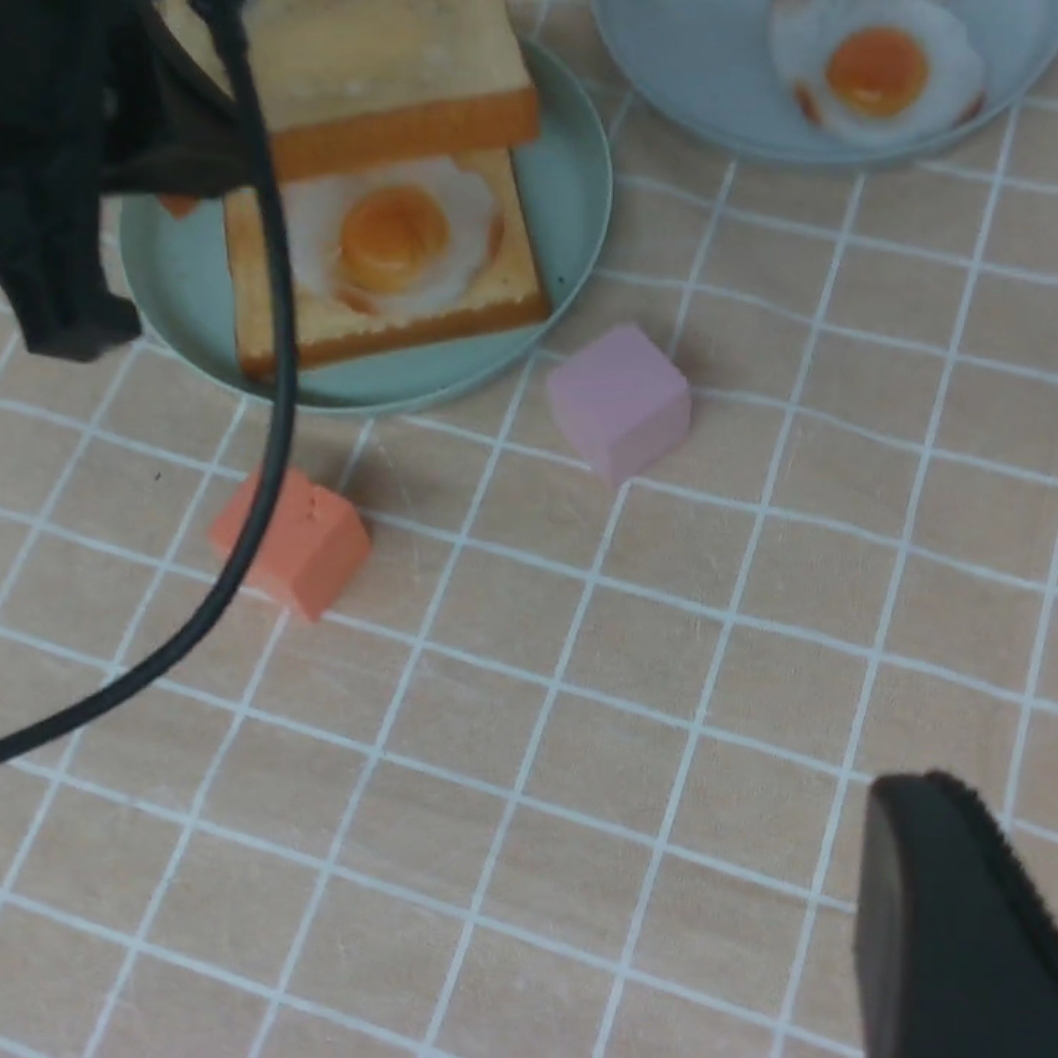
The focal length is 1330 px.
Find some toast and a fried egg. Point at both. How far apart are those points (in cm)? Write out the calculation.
Toast: at (344, 332), depth ≈ 47.9 cm
Fried egg: at (880, 63), depth ≈ 51.3 cm
Difference across the image ≈ 22.8 cm
Depth difference = 51.3 − 47.9 = 3.4 cm
Straight-line distance = √(difference across the image² + depth difference²) = √(22.8² + 3.4²) = 23.1 cm
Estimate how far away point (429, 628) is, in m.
0.45
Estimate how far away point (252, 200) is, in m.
0.51
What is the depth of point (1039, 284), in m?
0.48
